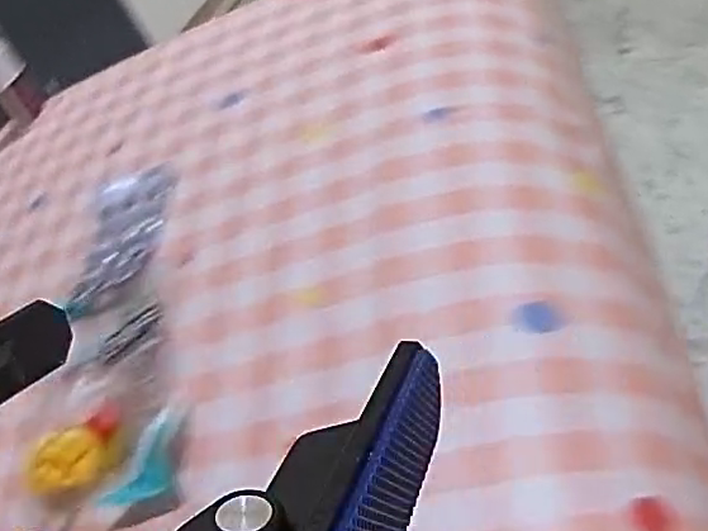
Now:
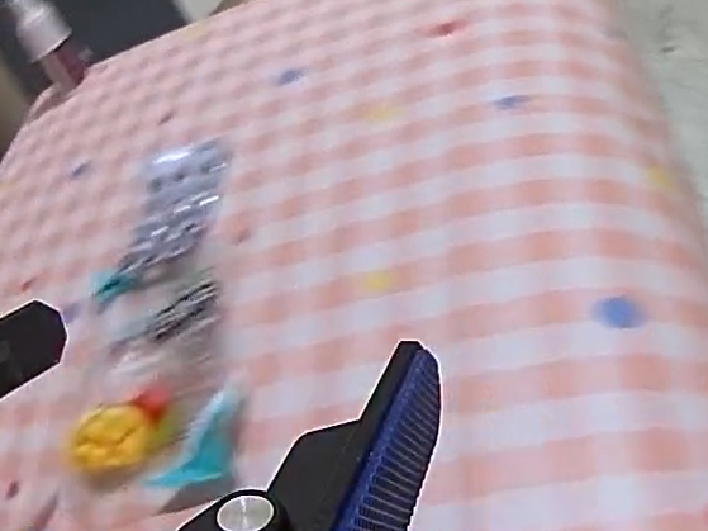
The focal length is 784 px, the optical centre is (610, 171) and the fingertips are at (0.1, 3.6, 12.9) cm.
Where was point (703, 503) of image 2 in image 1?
[621, 503]
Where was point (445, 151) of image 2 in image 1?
[373, 166]
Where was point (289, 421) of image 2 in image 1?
[230, 436]
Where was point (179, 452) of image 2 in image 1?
[127, 470]
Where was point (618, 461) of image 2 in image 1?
[535, 464]
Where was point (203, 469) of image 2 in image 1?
[148, 486]
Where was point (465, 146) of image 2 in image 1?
[393, 159]
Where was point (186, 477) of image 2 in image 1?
[134, 494]
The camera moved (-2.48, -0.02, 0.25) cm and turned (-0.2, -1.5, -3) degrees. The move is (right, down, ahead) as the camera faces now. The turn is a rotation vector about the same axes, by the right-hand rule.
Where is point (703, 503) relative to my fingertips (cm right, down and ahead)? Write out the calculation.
Match in image 1: (621, 503)
Lens distortion: too large to triangulate
Estimated depth: about 22.3 cm
Right of the camera: about 2.8 cm
Down from the camera: about 10.1 cm
From the fingertips = (right, down, depth) - fingertips = (2.8, 10.1, 22.3) - (0.1, 3.6, 12.9) = (2.7, 6.5, 9.4) cm
Between the fingers? no
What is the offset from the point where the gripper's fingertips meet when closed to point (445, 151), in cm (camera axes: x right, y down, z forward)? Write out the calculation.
Match in image 1: (373, 166)
Lens distortion: too large to triangulate
Estimated depth: about 35.0 cm
Right of the camera = (x - centre x) * depth / focal length = (445 - 610) * 35.0 / 784 = -7.4 cm
Down from the camera = (y - centre y) * depth / focal length = (151 - 171) * 35.0 / 784 = -0.9 cm
From the fingertips = (right, down, depth) - fingertips = (-7.4, -0.9, 35.0) - (0.1, 3.6, 12.9) = (-7.5, -4.5, 22.1) cm
Between the fingers? no
